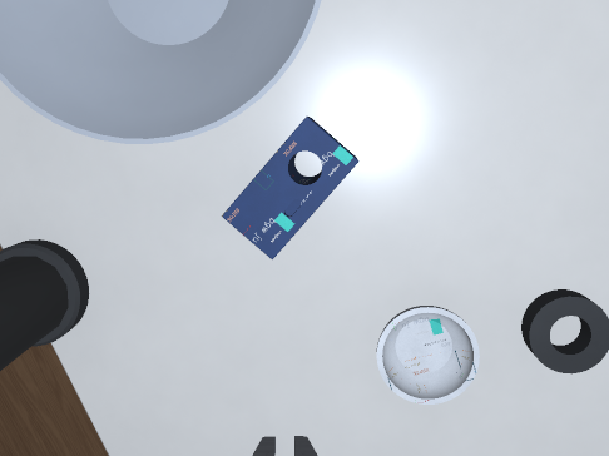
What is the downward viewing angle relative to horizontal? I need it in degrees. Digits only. 79
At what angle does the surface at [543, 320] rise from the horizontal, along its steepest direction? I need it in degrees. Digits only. 1
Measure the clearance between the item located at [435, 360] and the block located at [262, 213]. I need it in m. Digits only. 0.107
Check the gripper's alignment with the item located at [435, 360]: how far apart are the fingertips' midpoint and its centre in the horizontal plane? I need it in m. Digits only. 0.142
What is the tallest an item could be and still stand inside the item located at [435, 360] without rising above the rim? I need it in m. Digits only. 0.020
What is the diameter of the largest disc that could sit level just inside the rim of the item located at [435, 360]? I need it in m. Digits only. 0.072
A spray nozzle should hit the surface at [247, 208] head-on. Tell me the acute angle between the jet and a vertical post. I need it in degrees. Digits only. 0
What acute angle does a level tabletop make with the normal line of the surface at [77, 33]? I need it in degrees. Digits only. 46
